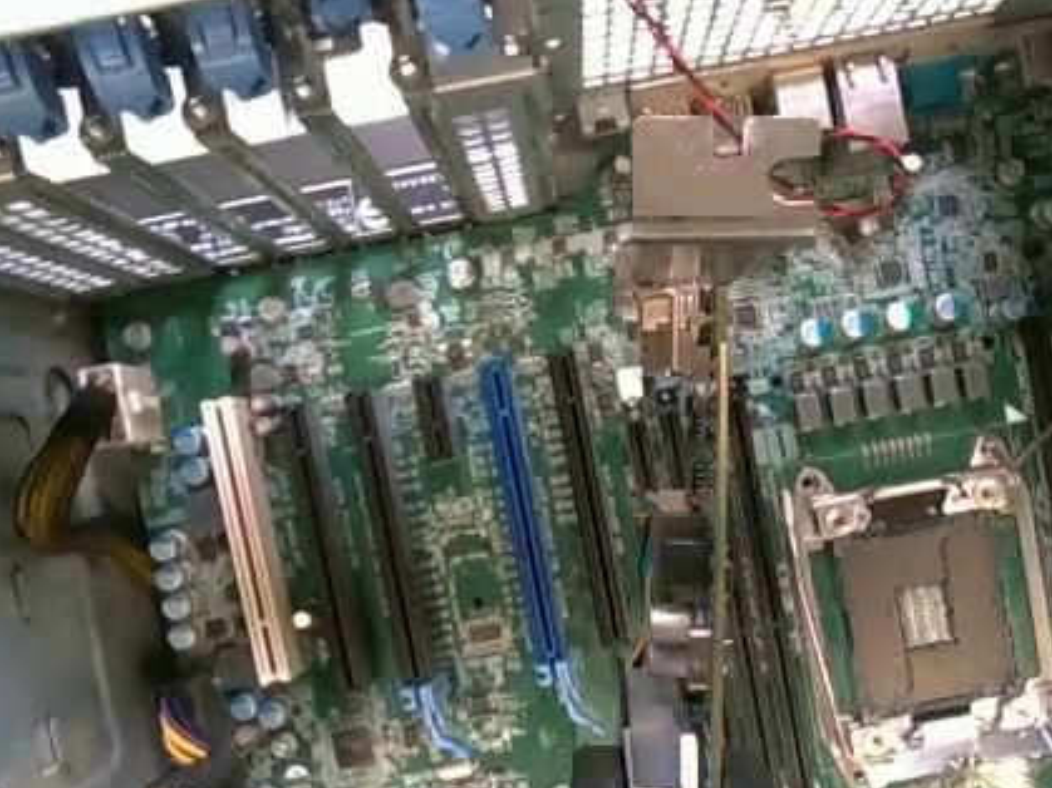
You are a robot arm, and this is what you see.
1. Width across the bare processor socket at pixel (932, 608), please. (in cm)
Best guess: 7.6 cm.
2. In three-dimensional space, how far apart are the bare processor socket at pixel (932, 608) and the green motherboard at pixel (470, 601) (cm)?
Around 14.3 cm.
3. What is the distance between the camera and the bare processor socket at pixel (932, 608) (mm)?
Estimated at 305 mm.
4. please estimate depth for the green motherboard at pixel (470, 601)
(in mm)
Roughly 305 mm.
